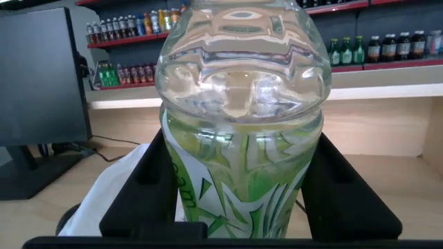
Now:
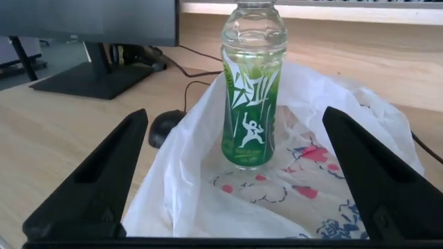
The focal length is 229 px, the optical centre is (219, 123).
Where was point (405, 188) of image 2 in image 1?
on the gripper
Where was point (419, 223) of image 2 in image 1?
on the gripper
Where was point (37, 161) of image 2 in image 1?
out of view
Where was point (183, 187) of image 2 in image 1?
out of view
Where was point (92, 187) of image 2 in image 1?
on the gripper
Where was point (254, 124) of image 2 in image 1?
hidden
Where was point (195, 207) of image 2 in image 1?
out of view
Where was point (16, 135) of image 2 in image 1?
out of view
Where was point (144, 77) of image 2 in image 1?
[70, 166]
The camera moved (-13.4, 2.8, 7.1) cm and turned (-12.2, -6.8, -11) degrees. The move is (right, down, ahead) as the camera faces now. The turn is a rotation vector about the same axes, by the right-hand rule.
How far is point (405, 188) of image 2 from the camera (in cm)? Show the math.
Match in image 1: it moves with the camera, so can't triangulate
Depth by eye ≈ 7.1 cm
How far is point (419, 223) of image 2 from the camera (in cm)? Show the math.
Match in image 1: it moves with the camera, so can't triangulate
Depth by eye ≈ 6.2 cm
